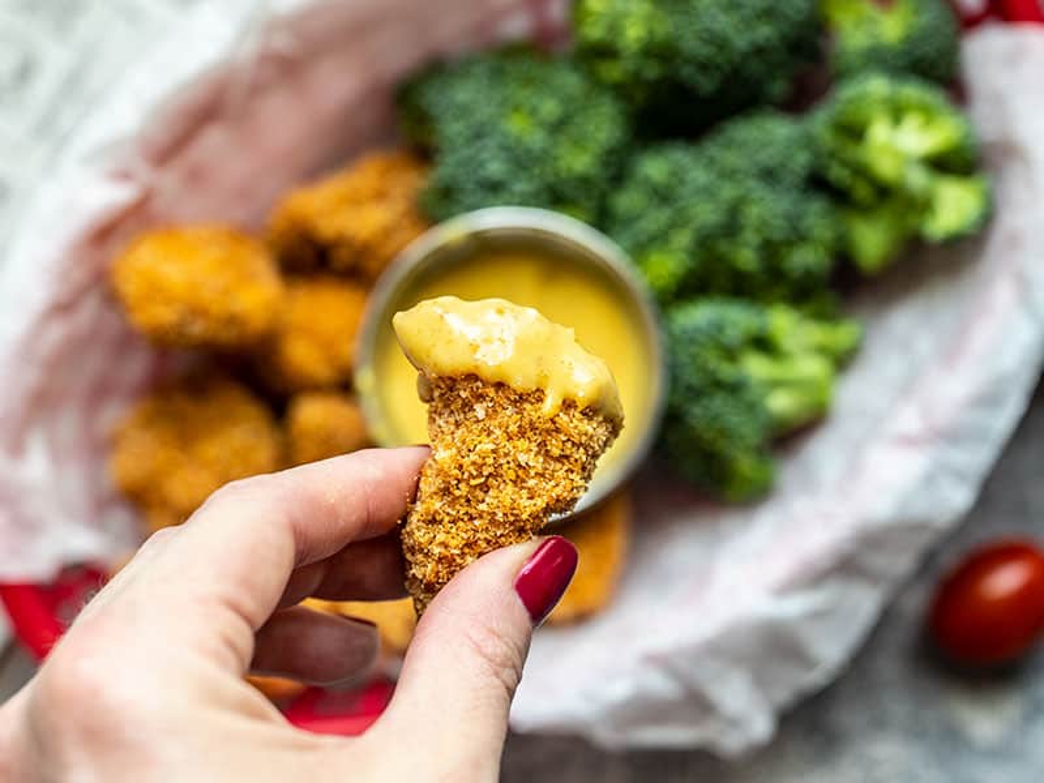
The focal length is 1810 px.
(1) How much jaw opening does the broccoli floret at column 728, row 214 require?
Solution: 57 mm.
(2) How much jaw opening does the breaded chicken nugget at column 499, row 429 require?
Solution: 32 mm.
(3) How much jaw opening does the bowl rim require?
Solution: 70 mm.
